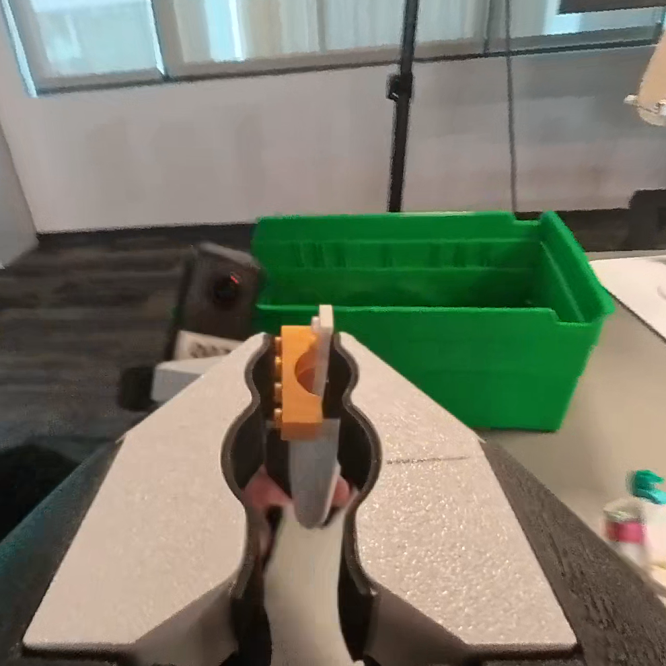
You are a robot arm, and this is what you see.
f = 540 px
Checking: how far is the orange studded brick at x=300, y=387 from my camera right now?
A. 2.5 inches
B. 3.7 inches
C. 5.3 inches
C

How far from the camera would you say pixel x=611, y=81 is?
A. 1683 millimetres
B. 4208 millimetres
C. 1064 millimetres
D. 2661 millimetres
D

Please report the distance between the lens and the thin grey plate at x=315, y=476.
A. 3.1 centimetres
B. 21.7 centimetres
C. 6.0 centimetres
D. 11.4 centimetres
B

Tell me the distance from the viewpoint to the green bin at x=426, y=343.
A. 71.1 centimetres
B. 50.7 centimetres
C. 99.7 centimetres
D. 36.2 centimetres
D

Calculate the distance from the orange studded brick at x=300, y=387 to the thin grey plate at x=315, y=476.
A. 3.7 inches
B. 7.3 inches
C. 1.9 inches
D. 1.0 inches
A

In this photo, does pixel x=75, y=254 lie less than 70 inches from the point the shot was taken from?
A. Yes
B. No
B

